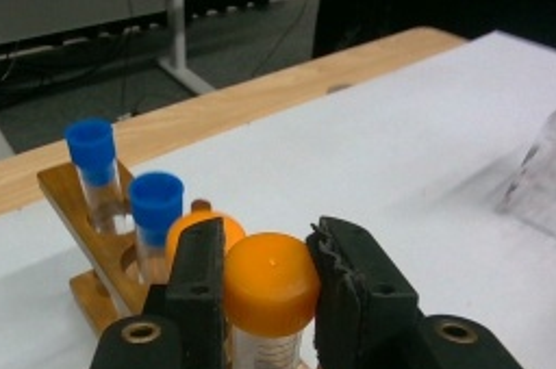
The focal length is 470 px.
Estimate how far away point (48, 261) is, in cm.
28.0
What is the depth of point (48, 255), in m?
0.284
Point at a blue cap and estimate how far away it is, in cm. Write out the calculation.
Pixel: (90, 133)
Endpoints: (90, 120), (90, 183)
Span in pixels = 183 - 120 = 63 px
Actual span: about 2.2 cm
Distance = focal length * actual span / span in pixels = 470 * 2.2 / 63 = 16.4 cm
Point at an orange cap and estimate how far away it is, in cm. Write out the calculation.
Pixel: (272, 276)
Endpoints: (271, 233), (271, 335)
Span in pixels = 335 - 233 = 102 px
Actual span: about 1.9 cm
Distance = focal length * actual span / span in pixels = 470 * 1.9 / 102 = 8.8 cm
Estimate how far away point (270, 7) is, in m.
2.446
